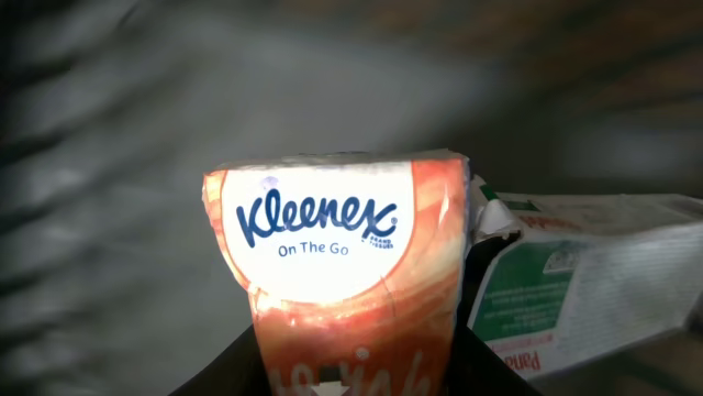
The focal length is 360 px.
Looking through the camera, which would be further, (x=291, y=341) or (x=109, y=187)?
(x=109, y=187)

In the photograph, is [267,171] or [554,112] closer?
[267,171]

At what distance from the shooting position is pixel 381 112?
0.18 m

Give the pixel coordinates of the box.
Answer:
(581, 287)

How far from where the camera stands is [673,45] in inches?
7.47

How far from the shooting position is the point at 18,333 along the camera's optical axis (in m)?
0.18

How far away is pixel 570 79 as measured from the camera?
188 millimetres

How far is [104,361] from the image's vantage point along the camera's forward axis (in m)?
0.19

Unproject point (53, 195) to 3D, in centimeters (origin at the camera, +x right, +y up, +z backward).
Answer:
(-14.9, 0.1, -17.4)

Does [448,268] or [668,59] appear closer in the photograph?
[448,268]

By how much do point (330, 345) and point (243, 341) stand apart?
0.060 feet

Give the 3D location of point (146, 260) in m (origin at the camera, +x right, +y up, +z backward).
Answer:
(-0.107, -0.032, -0.183)

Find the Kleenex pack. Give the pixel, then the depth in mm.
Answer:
(328, 253), 68 mm

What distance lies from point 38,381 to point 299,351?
0.20 m

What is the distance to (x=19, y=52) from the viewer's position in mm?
161

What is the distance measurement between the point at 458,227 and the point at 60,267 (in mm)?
205

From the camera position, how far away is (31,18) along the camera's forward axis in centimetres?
16.0

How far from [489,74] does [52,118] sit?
0.707 feet

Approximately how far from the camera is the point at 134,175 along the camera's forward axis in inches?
6.95
